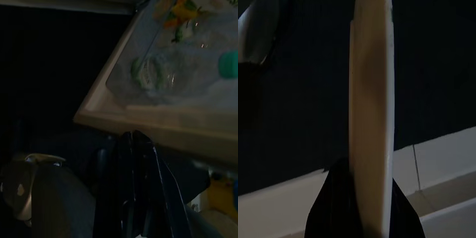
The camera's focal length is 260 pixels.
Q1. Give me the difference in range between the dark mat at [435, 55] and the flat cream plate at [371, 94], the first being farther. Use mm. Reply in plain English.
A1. The distance from the camera to the dark mat at [435, 55] minus the distance to the flat cream plate at [371, 94] comes out to 544 millimeters.

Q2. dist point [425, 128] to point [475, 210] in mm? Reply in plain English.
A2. As the crow flies, point [425, 128] to point [475, 210] is 230 millimeters.

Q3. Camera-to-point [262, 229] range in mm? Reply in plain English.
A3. Looking through the camera, point [262, 229] is about 666 millimeters away.

